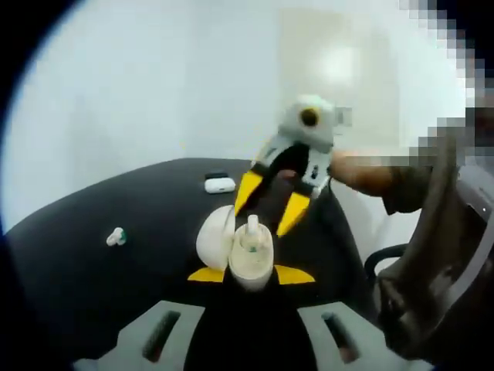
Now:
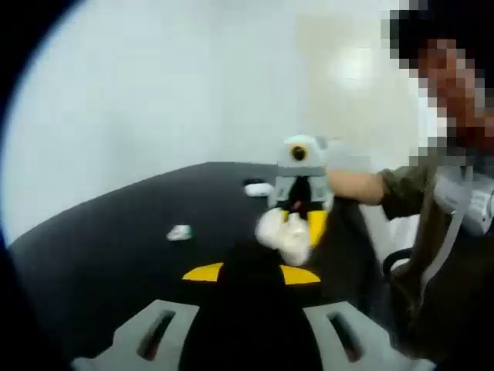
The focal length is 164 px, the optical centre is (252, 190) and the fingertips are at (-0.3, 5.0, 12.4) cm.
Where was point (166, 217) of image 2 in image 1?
[110, 219]
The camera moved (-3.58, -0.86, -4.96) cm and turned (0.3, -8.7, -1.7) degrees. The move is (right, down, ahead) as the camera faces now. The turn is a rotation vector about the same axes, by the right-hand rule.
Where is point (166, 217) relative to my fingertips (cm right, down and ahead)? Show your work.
In image 1: (110, 219)
Lens distortion: too large to triangulate
Depth by eye ≈ 25.9 cm
Right of the camera ≈ -15.2 cm
Down from the camera ≈ 4.8 cm
Offset = (right, down, depth) - fingertips = (-15.2, 4.8, 25.9) - (-0.3, 5.0, 12.4) = (-14.9, -0.2, 13.5) cm
Between the fingers? no
